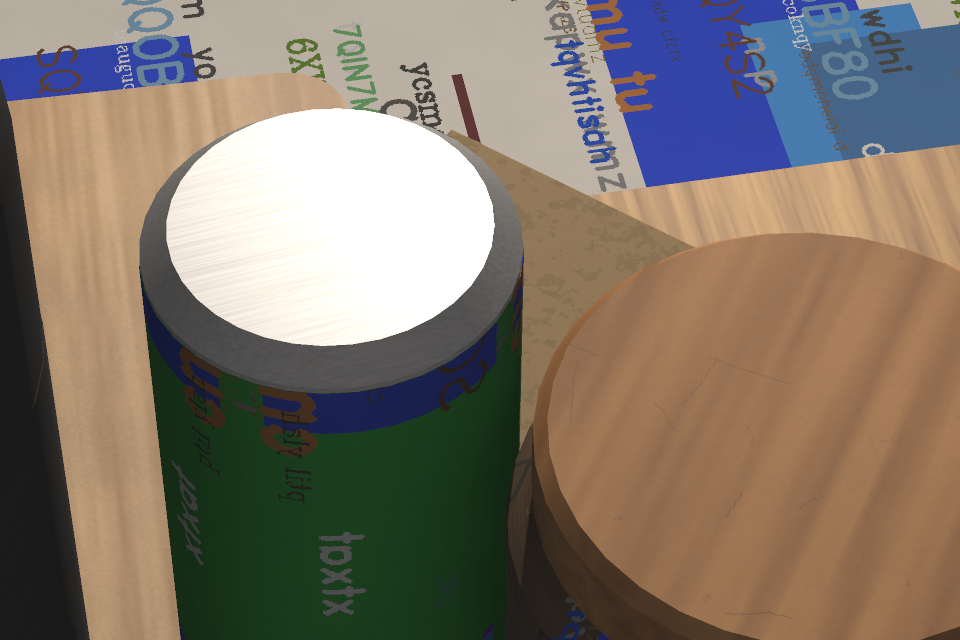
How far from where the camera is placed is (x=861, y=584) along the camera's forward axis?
0.417 meters

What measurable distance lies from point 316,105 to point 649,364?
0.209 metres

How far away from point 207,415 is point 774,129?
4.533ft

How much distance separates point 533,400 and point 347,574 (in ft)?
0.343

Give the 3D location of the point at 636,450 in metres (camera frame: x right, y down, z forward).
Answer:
(0.022, 0.018, 0.432)

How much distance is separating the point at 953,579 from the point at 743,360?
0.152 ft

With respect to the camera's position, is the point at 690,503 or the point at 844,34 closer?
the point at 690,503

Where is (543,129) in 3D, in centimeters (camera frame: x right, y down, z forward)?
(3.6, -10.9, 178.8)

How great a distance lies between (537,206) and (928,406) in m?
0.151

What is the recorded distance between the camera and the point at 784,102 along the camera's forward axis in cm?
180.4

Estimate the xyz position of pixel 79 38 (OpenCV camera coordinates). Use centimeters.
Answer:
(-23.5, -16.5, 183.7)

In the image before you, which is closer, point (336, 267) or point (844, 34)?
point (336, 267)

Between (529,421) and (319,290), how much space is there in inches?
4.90

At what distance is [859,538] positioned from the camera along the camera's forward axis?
422 millimetres

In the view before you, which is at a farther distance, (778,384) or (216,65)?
(216,65)

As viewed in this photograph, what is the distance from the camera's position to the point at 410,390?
419mm

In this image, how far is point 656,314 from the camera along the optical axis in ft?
1.472

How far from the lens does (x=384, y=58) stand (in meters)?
1.827

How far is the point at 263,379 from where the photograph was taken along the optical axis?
0.416 meters

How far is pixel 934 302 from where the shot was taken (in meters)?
0.450

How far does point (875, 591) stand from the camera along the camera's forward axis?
416mm
